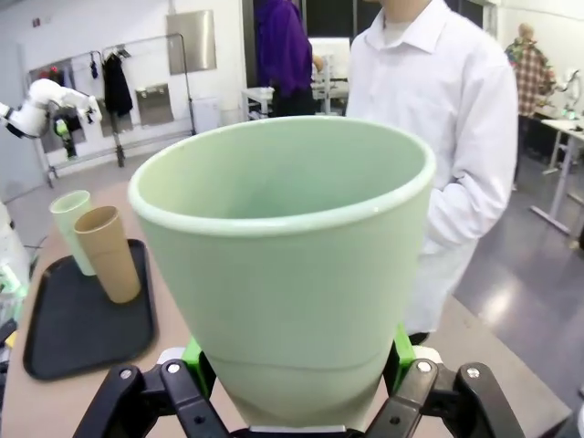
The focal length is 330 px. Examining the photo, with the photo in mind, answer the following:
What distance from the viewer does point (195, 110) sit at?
151.05 inches

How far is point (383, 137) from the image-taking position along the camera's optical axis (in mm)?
97

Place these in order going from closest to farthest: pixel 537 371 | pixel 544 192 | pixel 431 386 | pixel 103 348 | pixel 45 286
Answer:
pixel 431 386, pixel 103 348, pixel 45 286, pixel 537 371, pixel 544 192

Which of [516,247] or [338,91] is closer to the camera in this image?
[516,247]

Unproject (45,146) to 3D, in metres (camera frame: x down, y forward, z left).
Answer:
(-1.041, 3.283, 3.215)

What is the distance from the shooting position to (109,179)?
11.021 ft

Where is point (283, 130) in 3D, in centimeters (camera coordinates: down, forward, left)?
(-3.5, 11.5, 0.5)

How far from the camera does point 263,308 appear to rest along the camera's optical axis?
0.217 ft

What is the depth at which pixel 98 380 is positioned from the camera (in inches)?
15.43

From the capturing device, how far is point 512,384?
1.170 metres

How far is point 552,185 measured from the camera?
3.048 meters

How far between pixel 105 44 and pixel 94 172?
1.607m

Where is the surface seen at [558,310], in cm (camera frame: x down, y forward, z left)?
(51.1, 154.2, -161.8)

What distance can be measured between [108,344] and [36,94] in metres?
0.798

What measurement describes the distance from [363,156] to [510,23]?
5194 mm

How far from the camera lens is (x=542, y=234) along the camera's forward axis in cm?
224.3

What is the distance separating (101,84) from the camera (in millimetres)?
3261

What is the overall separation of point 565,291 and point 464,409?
2.389 metres

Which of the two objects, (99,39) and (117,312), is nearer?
(117,312)

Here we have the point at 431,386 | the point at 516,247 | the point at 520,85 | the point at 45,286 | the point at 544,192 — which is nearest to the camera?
the point at 431,386

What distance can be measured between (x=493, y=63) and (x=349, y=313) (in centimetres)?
55.0

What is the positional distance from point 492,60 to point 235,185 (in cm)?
52.7

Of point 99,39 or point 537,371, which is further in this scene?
point 99,39
